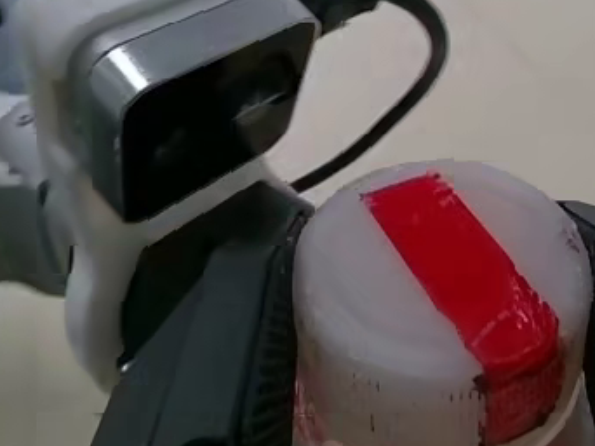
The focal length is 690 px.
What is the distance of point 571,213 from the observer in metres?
0.090

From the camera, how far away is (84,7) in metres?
0.110

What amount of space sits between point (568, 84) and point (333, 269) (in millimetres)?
481

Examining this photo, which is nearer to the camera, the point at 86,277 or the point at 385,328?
the point at 385,328

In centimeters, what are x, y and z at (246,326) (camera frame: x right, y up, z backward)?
(-0.5, -1.1, -7.4)

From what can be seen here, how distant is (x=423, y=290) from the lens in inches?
3.18

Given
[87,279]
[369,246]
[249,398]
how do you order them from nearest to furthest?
1. [249,398]
2. [369,246]
3. [87,279]

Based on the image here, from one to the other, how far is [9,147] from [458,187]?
170 millimetres

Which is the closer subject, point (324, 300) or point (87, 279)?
point (324, 300)

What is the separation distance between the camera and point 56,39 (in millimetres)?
111

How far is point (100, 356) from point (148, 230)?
3.4 cm

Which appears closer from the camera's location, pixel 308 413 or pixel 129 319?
pixel 308 413

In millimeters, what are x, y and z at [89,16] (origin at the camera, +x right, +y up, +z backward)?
(-33, 33, -109)

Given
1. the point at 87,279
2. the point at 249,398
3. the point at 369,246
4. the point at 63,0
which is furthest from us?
the point at 87,279

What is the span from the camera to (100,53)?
0.110 m

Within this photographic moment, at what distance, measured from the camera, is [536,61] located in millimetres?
534

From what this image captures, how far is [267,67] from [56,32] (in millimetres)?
36

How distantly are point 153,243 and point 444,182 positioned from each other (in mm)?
84

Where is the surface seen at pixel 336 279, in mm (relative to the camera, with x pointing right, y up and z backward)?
(5, -7, -85)

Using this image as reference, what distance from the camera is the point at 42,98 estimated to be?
0.123 metres

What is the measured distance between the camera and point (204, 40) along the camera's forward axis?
113 millimetres

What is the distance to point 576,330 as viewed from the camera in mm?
78

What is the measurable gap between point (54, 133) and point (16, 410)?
0.233 m
